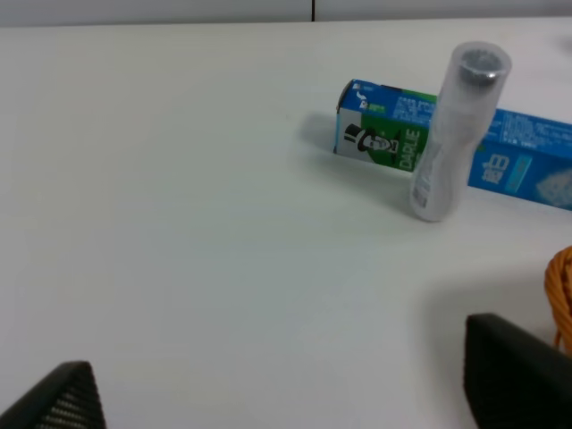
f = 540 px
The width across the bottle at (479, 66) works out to 3.3 centimeters.
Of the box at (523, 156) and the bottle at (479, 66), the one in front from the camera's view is the bottle.
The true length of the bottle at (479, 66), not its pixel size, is 13.4 centimeters.
